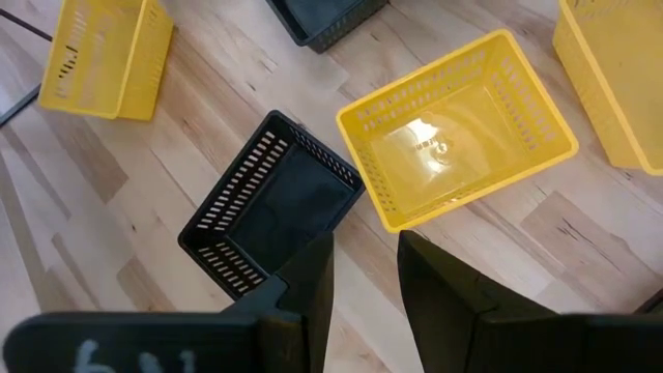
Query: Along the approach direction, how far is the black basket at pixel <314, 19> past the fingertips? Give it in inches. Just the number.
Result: 12.2
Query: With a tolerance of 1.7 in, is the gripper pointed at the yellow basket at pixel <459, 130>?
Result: Nope.
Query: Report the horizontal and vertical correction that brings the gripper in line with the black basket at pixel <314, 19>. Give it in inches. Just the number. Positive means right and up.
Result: -1.4, +4.0
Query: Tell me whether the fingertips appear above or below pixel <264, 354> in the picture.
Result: Above.
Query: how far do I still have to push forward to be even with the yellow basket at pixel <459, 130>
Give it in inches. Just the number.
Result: 8.7
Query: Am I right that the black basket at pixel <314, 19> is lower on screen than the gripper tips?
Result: Nope.
